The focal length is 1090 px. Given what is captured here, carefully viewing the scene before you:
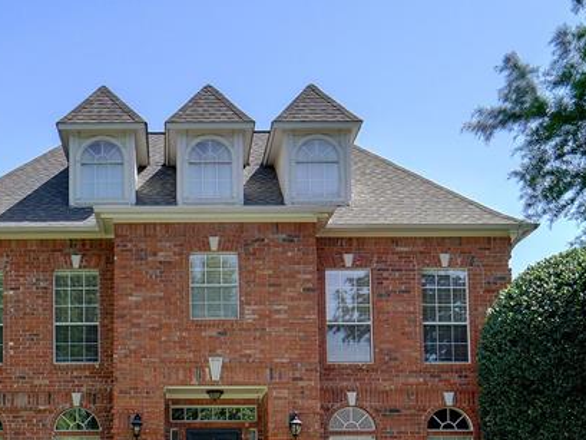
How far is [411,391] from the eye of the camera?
2032 centimetres

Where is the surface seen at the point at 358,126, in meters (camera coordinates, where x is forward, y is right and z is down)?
(20.36, 1.18, -1.69)

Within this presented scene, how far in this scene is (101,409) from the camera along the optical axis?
19840mm

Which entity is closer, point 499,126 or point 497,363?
point 499,126

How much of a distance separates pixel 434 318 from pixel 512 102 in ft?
23.8

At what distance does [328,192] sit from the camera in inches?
809

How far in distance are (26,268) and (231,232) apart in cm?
405

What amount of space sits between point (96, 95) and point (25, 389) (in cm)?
569

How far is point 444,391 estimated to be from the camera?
67.0 feet

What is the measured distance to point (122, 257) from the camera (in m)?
19.3

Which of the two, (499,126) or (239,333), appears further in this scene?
(239,333)

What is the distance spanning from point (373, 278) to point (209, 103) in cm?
447

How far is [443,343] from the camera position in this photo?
20.7 metres

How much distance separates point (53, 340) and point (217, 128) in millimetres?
5008

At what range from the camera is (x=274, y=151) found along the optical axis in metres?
21.3

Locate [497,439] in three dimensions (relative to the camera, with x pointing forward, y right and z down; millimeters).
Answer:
(18490, 3383, 3662)

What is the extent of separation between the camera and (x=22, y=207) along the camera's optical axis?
67.8 ft

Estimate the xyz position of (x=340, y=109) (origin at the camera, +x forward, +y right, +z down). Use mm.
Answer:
(20476, 843, -2023)

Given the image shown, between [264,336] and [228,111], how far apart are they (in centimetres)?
425

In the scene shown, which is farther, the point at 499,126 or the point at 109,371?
the point at 109,371

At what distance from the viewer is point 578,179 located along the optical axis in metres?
14.1
